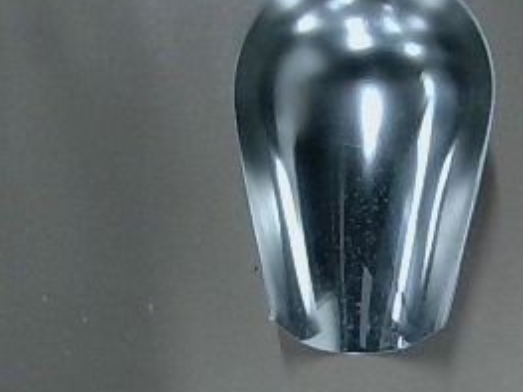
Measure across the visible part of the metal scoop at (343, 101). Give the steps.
Real size ≈ 9.5 cm
Opposite edges: (235, 101), (494, 101)
Size in the image = 494 − 235 = 259 px
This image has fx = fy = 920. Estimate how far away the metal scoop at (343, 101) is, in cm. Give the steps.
Distance = focal length × real size / size in the image = 920 × 9.5 / 259 = 33.7 cm
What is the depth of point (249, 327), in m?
0.374
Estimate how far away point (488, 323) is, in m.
0.374
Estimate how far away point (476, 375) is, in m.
0.374
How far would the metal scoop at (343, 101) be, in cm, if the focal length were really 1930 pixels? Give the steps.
Distance = focal length × real size / size in the image = 1930 × 9.5 / 259 = 70.8 cm
